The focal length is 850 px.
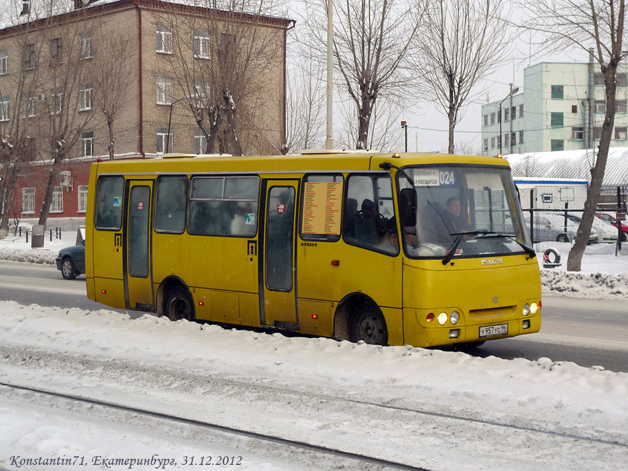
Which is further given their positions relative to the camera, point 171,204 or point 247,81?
point 247,81

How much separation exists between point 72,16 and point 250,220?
36113mm

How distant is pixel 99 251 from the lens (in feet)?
44.4

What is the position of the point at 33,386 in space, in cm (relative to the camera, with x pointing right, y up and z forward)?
(-274, -147, 830)

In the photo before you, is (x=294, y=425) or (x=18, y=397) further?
(x=18, y=397)

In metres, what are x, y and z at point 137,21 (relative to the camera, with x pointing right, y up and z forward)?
(-10.36, 12.51, 49.88)

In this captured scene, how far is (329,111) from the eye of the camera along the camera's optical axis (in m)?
22.5

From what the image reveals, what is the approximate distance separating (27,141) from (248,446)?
40836 millimetres

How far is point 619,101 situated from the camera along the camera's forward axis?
7406 centimetres

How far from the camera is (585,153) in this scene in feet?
201

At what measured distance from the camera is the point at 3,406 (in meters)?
7.47

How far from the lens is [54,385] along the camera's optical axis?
27.3 feet

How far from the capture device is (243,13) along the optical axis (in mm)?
29047

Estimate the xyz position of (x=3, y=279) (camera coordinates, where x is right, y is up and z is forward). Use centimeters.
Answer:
(-814, -115, 2231)

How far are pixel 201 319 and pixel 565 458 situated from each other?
23.8ft

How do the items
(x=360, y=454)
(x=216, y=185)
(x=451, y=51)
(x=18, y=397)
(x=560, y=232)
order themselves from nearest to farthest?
(x=360, y=454), (x=18, y=397), (x=216, y=185), (x=451, y=51), (x=560, y=232)

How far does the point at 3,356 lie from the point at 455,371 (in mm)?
5367

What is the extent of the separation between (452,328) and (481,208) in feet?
4.72

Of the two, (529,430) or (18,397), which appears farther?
(18,397)

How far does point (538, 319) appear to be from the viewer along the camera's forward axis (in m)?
9.91

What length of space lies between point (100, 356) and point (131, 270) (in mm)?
3337

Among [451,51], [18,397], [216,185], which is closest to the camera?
[18,397]

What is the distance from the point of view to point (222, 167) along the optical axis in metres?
11.8
